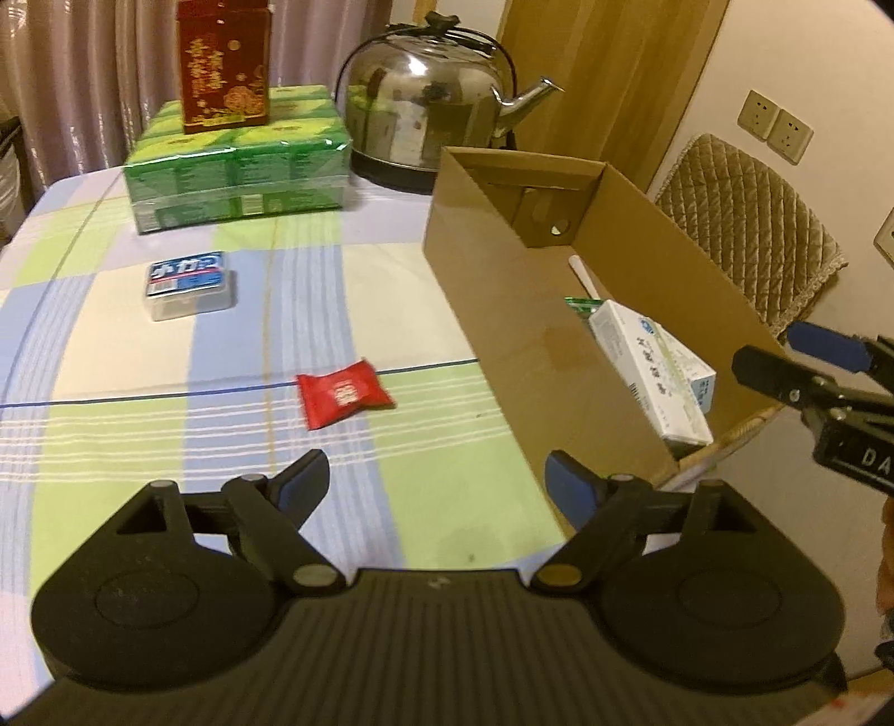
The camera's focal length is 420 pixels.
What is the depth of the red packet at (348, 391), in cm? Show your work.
Physical size ~ 5.9 cm
Edges: (303, 403), (379, 384)
Size in the image = sqrt((379 - 303)**2 + (403 - 384)**2) = 78 px
Distance = focal length * physical size / size in the image = 420 * 5.9 / 78 = 31.8 cm
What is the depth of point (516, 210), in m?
0.42
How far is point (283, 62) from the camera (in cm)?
104.6
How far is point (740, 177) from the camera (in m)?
0.58
